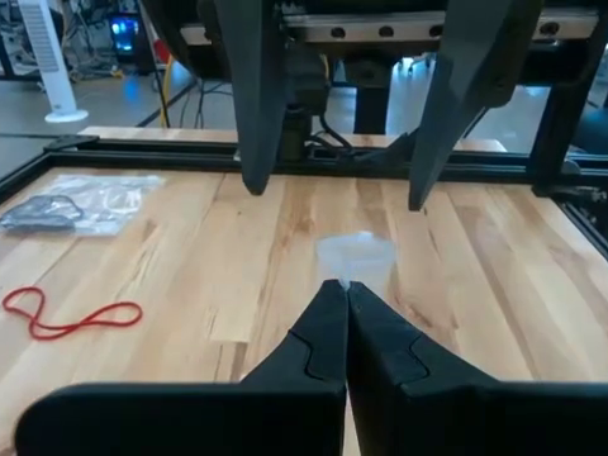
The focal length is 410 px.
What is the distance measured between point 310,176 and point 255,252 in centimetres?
20.0

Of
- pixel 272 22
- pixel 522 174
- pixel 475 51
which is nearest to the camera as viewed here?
pixel 475 51

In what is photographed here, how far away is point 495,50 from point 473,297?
0.961ft

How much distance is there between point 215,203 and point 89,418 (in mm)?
513

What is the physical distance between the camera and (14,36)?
3.730 meters

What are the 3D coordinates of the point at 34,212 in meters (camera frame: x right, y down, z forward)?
(-0.331, -0.019, 0.502)

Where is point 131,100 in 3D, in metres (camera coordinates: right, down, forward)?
(-1.530, -1.125, 3.634)

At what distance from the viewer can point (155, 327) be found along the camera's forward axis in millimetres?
351

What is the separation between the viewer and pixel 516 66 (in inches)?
6.00

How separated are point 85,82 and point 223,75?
4.754m

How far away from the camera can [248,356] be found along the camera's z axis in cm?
32.5

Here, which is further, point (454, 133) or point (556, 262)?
point (556, 262)

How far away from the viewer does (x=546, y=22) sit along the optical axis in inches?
5.86

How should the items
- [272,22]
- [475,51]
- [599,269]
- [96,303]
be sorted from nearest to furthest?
[475,51] → [272,22] → [96,303] → [599,269]

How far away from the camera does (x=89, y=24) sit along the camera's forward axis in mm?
4534

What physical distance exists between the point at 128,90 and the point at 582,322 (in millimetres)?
4292

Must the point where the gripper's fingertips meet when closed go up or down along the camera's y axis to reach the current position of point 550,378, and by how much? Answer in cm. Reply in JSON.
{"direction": "down", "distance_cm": 9.5}

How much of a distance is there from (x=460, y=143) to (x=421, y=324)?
1.481ft

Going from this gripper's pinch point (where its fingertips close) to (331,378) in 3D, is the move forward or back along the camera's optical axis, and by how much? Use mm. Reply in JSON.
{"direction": "back", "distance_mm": 51}

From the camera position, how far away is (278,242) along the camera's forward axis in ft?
1.518

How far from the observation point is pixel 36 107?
3573 mm

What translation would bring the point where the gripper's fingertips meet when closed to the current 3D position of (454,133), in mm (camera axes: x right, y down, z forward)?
(40, -52, 29)

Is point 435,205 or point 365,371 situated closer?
point 365,371

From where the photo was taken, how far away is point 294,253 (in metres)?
0.444

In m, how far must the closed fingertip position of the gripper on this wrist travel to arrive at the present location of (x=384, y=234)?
0.377

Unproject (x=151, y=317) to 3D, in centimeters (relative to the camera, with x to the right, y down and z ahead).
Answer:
(-13.5, 7.9, 36.2)

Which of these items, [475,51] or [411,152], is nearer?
[475,51]
